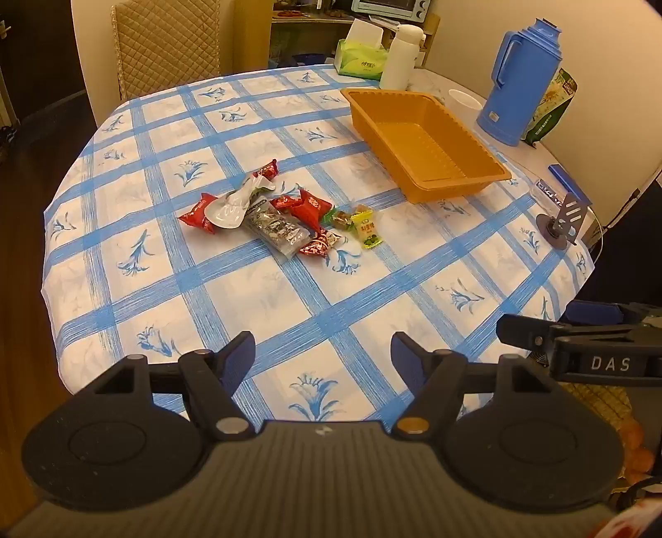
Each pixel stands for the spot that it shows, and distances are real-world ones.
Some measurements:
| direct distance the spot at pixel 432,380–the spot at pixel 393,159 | 0.399 m. |
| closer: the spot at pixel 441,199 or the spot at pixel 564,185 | The spot at pixel 441,199. |
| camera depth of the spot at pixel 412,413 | 0.064 m. |
